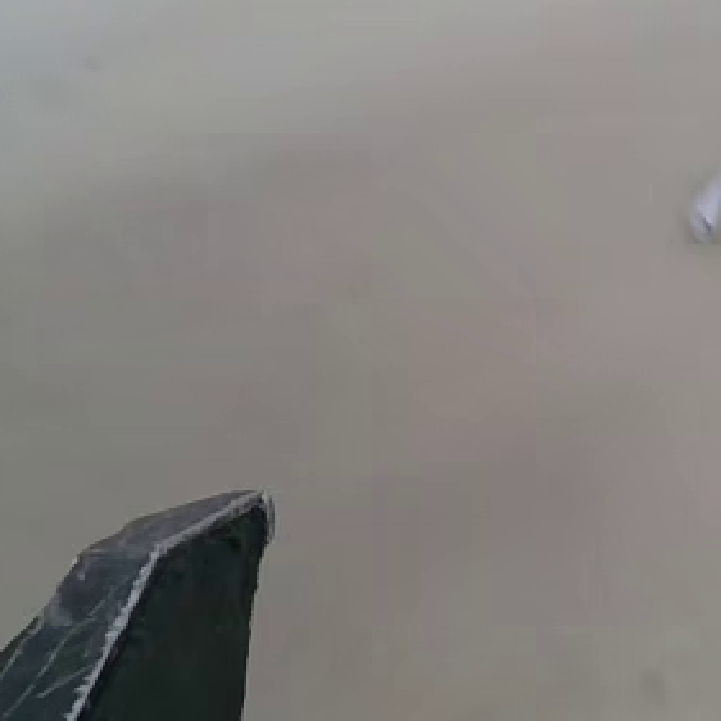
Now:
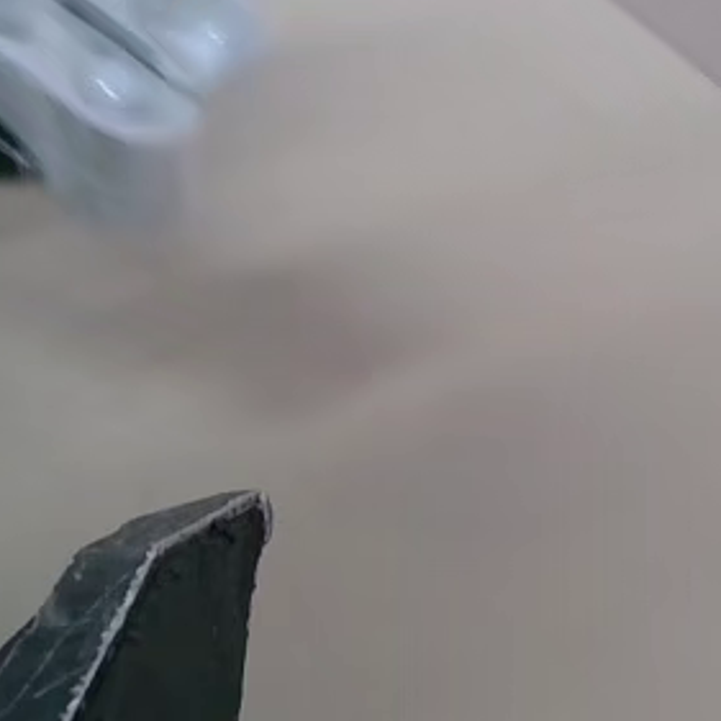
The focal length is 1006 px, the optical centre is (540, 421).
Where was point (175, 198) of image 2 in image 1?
moved
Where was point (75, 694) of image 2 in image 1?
on the gripper
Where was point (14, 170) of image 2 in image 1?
moved
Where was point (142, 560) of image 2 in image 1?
on the gripper
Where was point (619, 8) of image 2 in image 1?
out of view
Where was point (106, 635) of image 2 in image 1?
on the gripper
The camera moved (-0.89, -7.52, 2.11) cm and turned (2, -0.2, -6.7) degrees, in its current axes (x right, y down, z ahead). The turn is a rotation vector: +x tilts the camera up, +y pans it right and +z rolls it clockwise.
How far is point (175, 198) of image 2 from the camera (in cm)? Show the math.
In image 1: it moved, so can't triangulate
Depth ≈ 18.3 cm
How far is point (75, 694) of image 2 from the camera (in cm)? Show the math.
In image 1: it moves with the camera, so can't triangulate
Depth ≈ 6.2 cm
